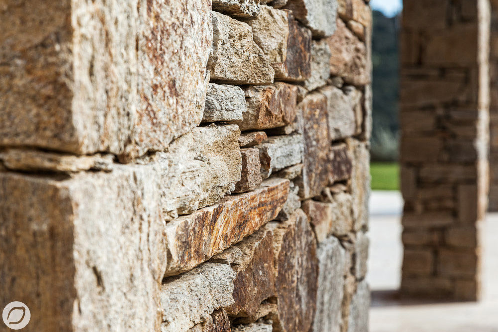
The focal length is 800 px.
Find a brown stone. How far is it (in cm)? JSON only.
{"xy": [222, 225], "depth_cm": 144.3}
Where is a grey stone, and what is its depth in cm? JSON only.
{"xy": [237, 54], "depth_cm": 150.6}
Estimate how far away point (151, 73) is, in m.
1.244
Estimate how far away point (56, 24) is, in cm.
111.0
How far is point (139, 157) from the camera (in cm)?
124.3
